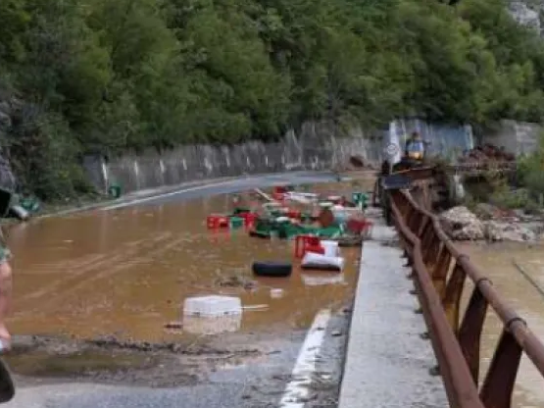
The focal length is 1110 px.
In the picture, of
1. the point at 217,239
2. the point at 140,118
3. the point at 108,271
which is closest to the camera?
the point at 108,271

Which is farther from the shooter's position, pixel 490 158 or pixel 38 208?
pixel 490 158

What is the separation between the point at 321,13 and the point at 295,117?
11.5m

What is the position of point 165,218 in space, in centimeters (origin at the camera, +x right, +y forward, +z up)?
(-278, 2872, -37)

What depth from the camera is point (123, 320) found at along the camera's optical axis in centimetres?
1265

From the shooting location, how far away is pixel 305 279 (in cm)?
1679

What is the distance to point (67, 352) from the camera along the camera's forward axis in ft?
34.0

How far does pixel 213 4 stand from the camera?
63608mm

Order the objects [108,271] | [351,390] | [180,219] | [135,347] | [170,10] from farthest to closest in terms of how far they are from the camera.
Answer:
[170,10], [180,219], [108,271], [135,347], [351,390]

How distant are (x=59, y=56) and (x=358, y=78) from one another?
44147 mm

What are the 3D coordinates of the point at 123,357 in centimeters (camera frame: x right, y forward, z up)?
(-137, 1019, -141)

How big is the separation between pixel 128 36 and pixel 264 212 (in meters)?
18.9

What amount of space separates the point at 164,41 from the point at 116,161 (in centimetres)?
899

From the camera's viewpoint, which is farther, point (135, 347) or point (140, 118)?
point (140, 118)

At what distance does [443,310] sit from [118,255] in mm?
11221

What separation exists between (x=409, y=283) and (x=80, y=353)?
605cm

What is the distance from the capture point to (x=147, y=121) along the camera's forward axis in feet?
145

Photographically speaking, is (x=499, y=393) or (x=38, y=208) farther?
(x=38, y=208)

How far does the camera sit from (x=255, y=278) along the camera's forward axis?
54.0ft

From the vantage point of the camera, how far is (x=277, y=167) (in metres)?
63.4

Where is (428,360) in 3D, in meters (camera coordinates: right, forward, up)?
(1.34, 9.73, -1.34)

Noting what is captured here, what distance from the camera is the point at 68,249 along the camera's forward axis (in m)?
20.4

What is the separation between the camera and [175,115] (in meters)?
47.1
